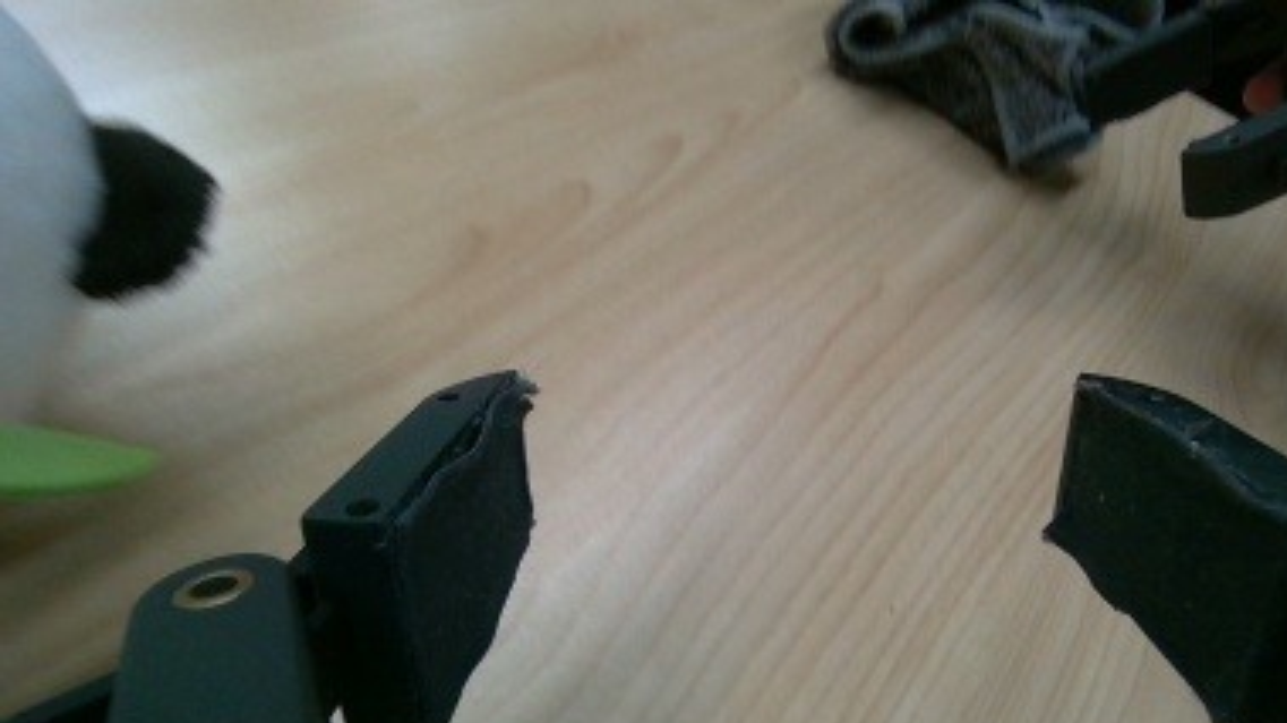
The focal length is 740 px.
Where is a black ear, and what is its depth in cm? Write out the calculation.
Location: (147, 239)
Edges: (137, 285), (156, 141)
Size in the image = √((156 - 137)² + (285 - 141)²) = 145 px
Actual size ≈ 2.6 cm
Depth = focal length · actual size / size in the image = 740 · 2.6 / 145 = 13.3 cm
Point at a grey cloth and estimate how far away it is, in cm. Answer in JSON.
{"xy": [986, 59], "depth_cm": 31.4}
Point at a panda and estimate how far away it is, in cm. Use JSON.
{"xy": [106, 195], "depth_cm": 12.2}
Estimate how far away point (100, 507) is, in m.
0.14
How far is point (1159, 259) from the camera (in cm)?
31.1
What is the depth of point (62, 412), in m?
0.15
